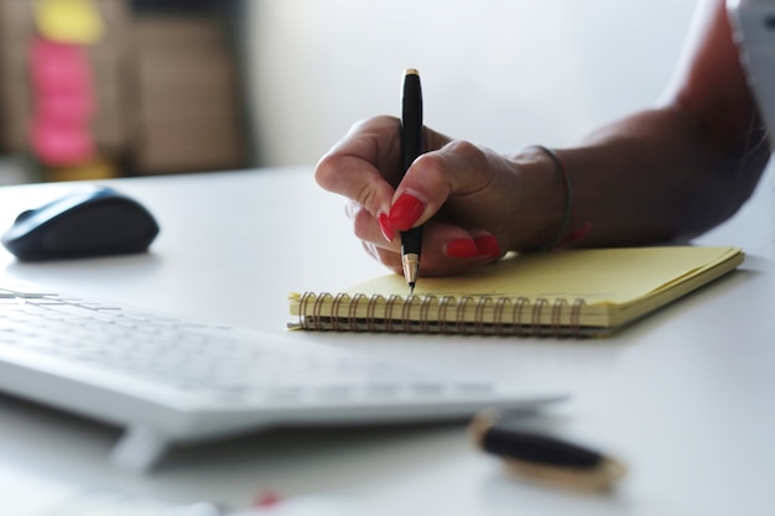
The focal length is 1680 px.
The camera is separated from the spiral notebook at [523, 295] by 0.82 metres.
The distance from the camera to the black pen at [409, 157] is 0.91 metres.
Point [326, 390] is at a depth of 0.63 metres.
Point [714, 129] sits 1.16 metres from the camera.
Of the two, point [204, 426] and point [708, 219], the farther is point [708, 219].
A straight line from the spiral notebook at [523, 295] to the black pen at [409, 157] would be 0.13 metres long.
